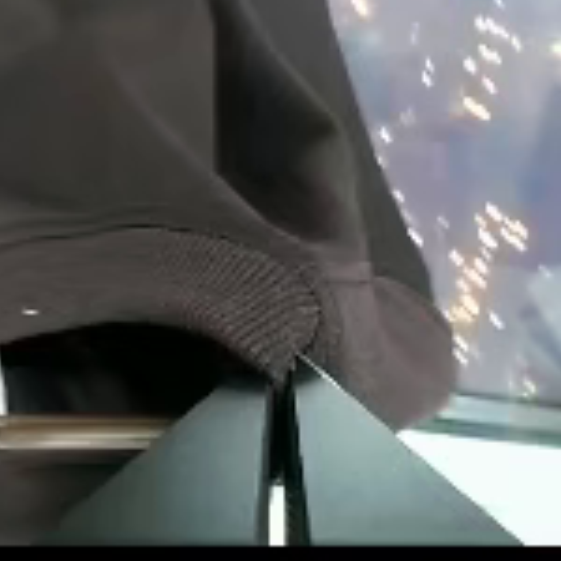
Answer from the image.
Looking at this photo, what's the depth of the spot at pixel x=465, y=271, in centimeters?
47.2
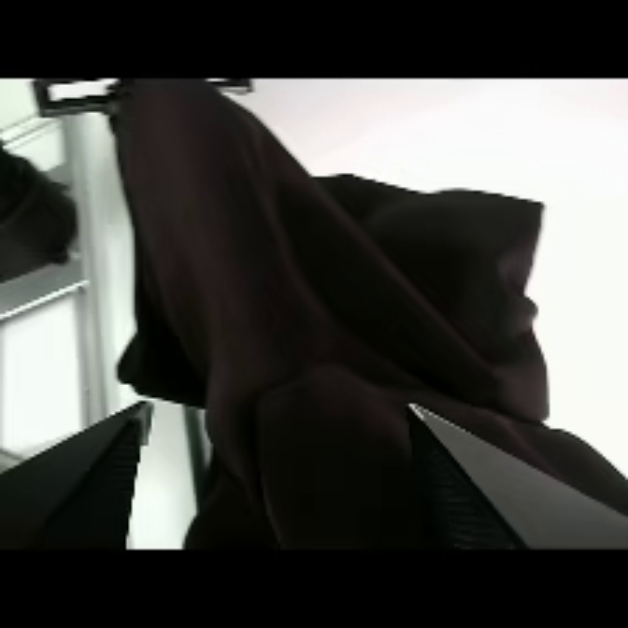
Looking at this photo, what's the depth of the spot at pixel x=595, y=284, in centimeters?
48.8
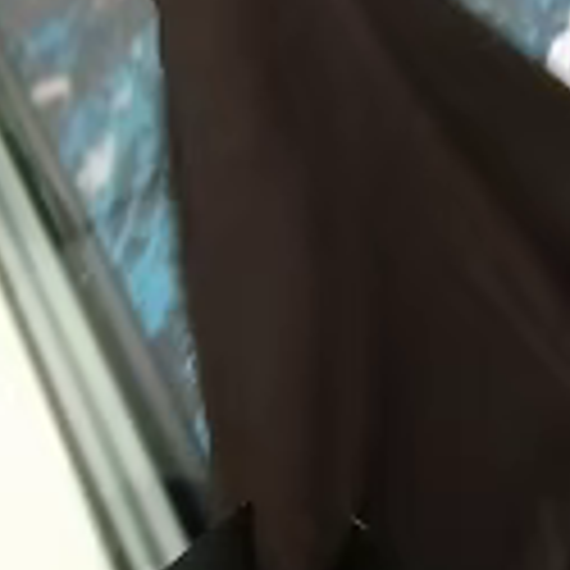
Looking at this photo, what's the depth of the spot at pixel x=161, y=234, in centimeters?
68.8
